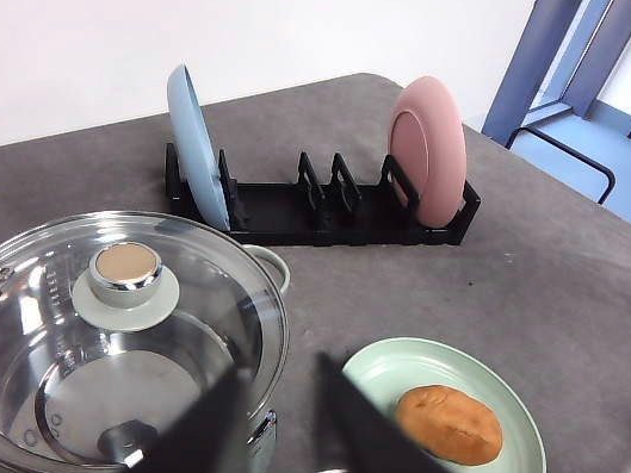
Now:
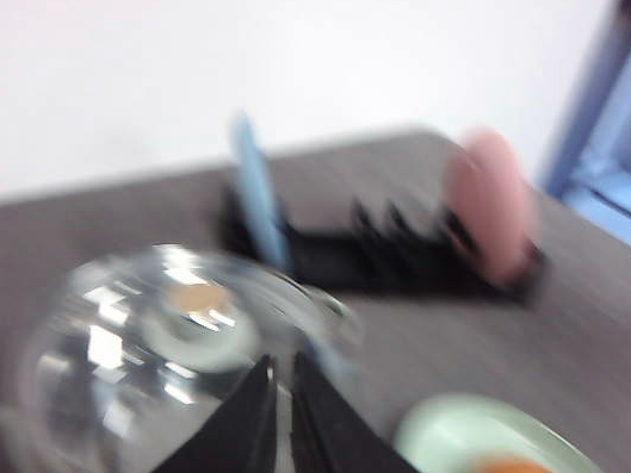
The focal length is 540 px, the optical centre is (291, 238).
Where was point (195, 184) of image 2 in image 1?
[136, 139]
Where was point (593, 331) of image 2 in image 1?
[522, 268]
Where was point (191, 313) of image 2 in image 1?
[124, 281]
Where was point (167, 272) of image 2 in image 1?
[102, 235]
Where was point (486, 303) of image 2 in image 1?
[424, 246]
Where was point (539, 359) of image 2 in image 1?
[471, 296]
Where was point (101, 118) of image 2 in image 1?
[32, 74]
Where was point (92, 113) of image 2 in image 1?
[21, 70]
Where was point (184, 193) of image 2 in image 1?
[125, 149]
